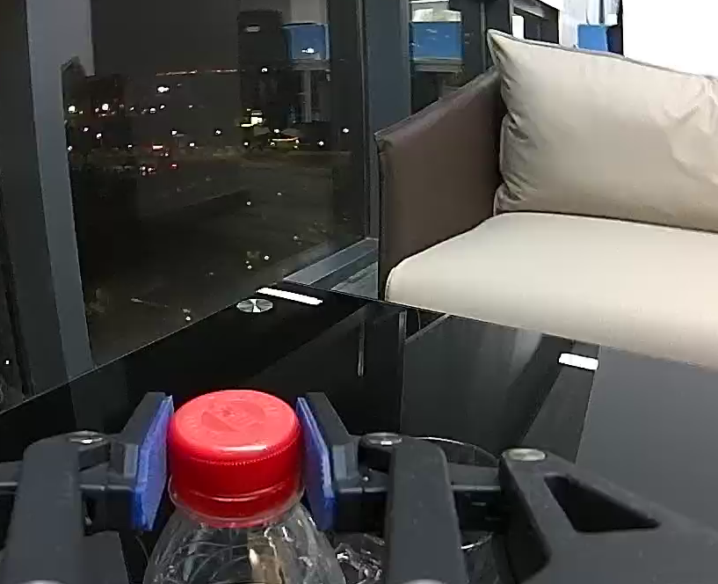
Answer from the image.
Prompt: Quick one: the point at (368, 213) or the point at (593, 115), which is farther out from the camera?
Response: point at (368, 213)

Prompt: How far away from the viewer does the point at (383, 248) sit? (Unit: cm) Digits only.
Response: 104.5

Prompt: Compare the point at (63, 149) with the point at (568, 310): which one is closer to the camera?
Response: point at (568, 310)

Prompt: Find the depth of the point at (188, 164). (Unit: cm) Digits only.
Response: 159.0

Prompt: Checking: how far is the point at (47, 296) from my camera right now? (Unit: cm) Digits only.
Response: 116.9

